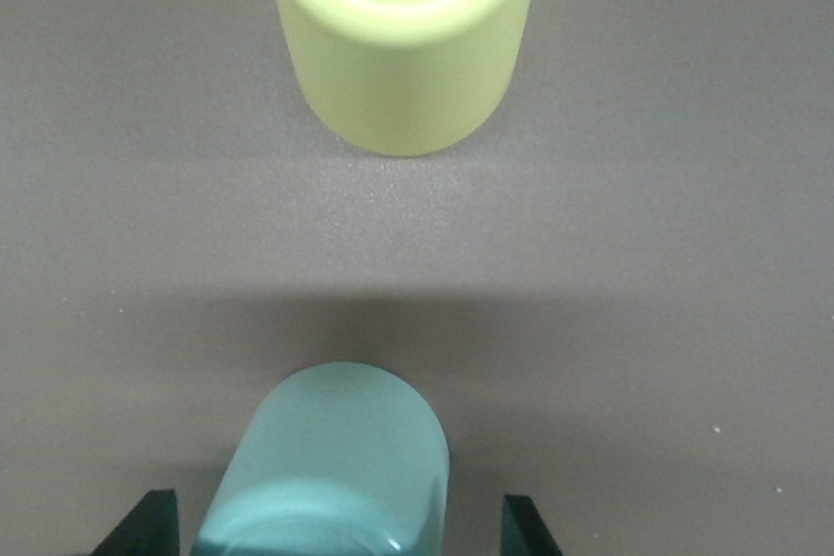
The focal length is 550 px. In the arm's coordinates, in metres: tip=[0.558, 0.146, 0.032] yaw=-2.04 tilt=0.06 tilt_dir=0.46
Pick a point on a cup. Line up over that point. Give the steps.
Cup: pixel (328, 521)
Going straight down, the gripper lands at: (345, 508)
Offset right in the image ~ 0.001 m
Offset up in the image ~ 0.017 m (measured parallel to the ground, though from here the point appears below the landing spot)
Image right, in the arm's axes = (cos(yaw), sin(yaw)) = (cos(-2.04), sin(-2.04)) = (-0.452, -0.892)
Image up, in the arm's axes = (-sin(yaw), cos(yaw)) = (0.892, -0.452)
Move = offset right * image right + offset up * image up = 0.001 * (-0.452, -0.892) + 0.017 * (0.892, -0.452) = (0.015, -0.009) m
Goal = tip + move = (0.558, 0.146) + (0.015, -0.009) = (0.573, 0.137) m
Length of the move = sqrt(0.015**2 + (-0.009)**2) = 0.017 m
Lined up already (within 0.02 m)? 0.017 < 0.02, so yes
